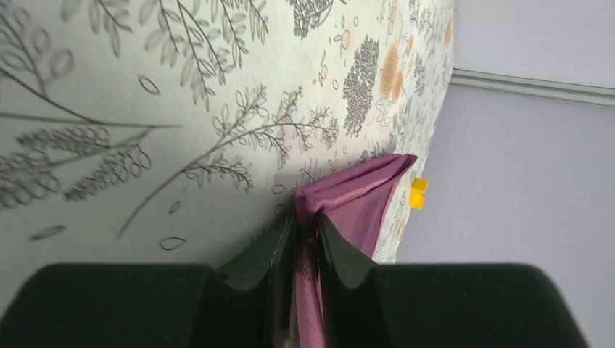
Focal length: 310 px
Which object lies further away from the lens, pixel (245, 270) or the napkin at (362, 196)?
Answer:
napkin at (362, 196)
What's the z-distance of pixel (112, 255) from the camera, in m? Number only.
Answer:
0.074
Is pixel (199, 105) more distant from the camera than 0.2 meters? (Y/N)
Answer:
N.
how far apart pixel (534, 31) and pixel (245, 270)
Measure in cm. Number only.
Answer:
58.3
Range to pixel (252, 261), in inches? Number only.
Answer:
3.3
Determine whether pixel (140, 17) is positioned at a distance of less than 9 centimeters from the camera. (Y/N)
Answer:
Y.
